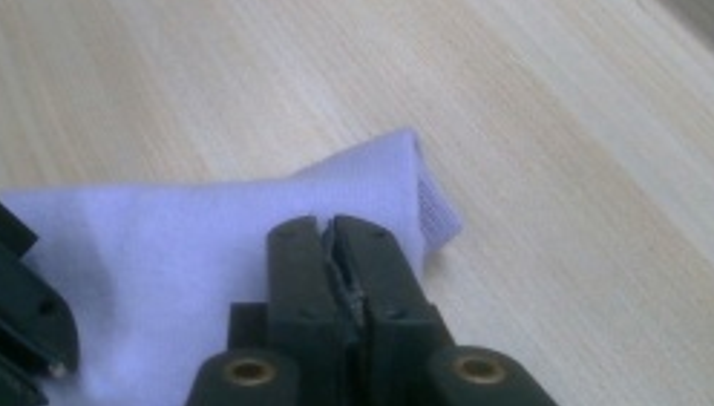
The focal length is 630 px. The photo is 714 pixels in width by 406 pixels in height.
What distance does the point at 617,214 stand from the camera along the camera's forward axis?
14.7cm

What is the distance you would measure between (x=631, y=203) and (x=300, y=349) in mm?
107

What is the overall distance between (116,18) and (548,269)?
12.7 cm

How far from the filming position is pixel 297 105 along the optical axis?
156mm

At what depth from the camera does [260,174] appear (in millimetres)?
147

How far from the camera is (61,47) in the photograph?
0.527 feet

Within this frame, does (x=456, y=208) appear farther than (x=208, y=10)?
No

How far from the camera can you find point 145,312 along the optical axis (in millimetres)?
104

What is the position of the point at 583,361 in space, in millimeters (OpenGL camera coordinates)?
(45, -32, -132)

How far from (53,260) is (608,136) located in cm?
12.7

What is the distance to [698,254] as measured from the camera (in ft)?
0.472

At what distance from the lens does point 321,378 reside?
0.219 ft

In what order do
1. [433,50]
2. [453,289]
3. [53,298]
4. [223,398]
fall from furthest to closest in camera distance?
[433,50] > [453,289] > [53,298] > [223,398]

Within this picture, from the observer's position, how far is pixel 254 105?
0.155 metres

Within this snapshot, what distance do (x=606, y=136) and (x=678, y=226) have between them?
0.083 feet

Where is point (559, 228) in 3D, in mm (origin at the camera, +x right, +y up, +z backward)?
(44, -6, -145)

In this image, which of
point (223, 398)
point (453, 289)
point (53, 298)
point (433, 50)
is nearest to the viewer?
point (223, 398)

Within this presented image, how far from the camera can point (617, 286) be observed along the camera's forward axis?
0.139 metres

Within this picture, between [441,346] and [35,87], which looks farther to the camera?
[35,87]

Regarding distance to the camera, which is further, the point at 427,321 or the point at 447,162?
the point at 447,162

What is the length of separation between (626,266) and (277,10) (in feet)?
0.346

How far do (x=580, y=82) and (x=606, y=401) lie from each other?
0.076 m

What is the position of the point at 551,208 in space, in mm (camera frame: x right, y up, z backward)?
(42, -1, -147)
